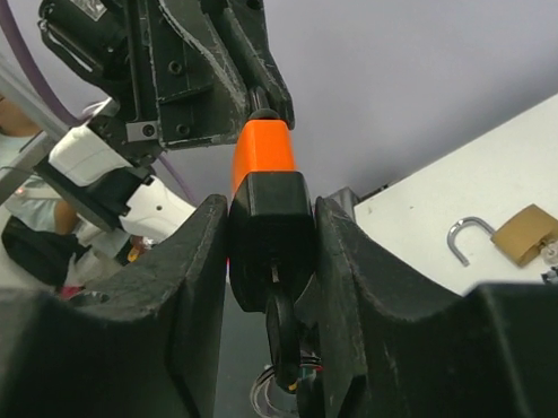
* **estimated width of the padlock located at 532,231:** 5 cm
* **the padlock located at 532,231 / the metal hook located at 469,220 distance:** 10 cm
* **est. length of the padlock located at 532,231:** 7 cm
